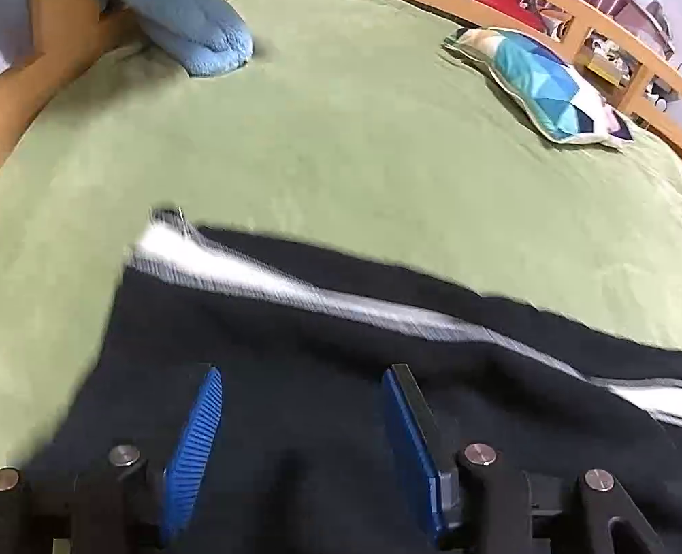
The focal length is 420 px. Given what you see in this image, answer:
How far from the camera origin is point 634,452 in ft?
0.797

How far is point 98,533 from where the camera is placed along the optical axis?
0.049 metres

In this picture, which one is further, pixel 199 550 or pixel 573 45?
pixel 573 45

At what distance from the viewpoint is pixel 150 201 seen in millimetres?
310

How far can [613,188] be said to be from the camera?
25.09 inches

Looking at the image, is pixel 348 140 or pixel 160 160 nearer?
pixel 160 160

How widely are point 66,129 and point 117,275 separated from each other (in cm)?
19.8

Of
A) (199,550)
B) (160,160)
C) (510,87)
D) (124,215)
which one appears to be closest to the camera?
(199,550)

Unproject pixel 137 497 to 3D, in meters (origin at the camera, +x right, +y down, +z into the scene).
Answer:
(-0.036, 0.041, 0.062)

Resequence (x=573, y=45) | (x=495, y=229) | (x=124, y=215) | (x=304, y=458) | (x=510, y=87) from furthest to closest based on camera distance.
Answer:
(x=573, y=45) → (x=510, y=87) → (x=495, y=229) → (x=124, y=215) → (x=304, y=458)

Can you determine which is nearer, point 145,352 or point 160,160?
point 145,352

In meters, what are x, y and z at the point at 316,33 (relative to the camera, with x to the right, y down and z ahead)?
(-0.035, -0.434, 0.657)

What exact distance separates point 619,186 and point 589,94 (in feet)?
0.623

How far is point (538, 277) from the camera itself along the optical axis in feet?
1.309

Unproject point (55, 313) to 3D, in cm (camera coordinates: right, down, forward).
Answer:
(-18.5, 2.5, 22.6)

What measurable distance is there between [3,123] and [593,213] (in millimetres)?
733

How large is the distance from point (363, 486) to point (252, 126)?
1.185 ft

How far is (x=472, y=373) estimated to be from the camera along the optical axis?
248 mm

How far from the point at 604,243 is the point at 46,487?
2.016ft

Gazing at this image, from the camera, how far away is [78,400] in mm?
192

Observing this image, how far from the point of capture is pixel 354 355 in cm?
23.8

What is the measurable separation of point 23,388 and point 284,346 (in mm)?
163

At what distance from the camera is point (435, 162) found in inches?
18.75
